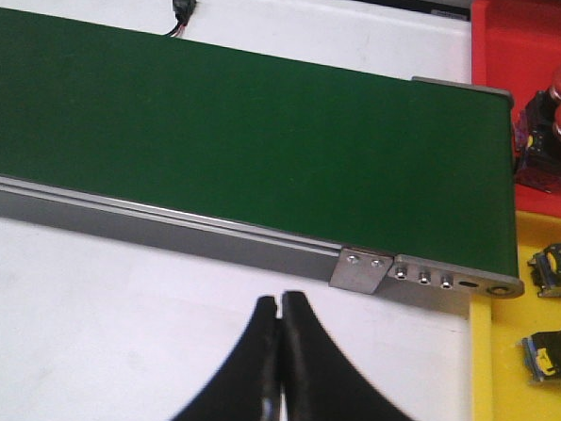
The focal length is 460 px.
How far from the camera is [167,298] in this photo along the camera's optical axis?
0.34 metres

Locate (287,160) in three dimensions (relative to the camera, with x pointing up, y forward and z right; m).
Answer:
(0.035, 0.319, 0.005)

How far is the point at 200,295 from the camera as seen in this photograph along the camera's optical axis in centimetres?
34.5

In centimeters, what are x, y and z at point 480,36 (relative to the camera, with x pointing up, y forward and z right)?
(16.4, 44.0, 18.8)

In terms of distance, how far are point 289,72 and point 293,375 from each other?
1.007 ft

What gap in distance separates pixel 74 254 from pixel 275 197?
16.7cm

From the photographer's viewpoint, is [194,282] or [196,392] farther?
[194,282]

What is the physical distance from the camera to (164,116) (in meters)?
0.33

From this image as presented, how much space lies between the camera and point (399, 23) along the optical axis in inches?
19.18

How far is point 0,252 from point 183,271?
13.9 centimetres

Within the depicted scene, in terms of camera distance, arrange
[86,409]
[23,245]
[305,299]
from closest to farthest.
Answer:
[305,299] < [86,409] < [23,245]

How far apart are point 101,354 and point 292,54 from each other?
32.1cm

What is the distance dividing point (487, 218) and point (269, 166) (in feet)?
0.48

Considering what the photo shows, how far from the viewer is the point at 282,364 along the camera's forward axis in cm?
8.7

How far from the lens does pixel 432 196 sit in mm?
310

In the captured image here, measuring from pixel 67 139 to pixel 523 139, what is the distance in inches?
13.99

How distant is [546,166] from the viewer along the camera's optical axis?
367 mm

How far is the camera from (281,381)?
87 millimetres

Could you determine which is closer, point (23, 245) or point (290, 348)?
point (290, 348)

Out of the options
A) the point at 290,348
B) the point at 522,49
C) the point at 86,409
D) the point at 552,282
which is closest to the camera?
the point at 290,348

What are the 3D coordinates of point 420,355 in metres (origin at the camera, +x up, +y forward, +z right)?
(-0.102, 0.330, 0.098)

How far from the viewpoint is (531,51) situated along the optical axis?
47.4cm
